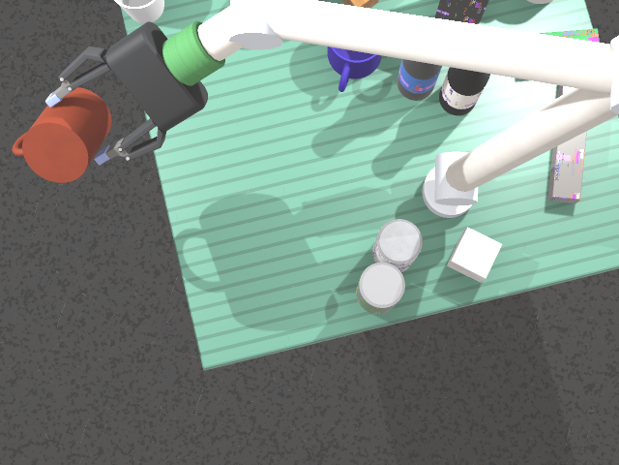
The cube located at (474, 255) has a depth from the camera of 1.67 m.
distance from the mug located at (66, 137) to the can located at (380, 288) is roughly 0.50 m
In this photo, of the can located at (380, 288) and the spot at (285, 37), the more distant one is the can located at (380, 288).
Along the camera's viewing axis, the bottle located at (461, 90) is 1.63 m out.
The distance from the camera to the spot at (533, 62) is 1.13 m.
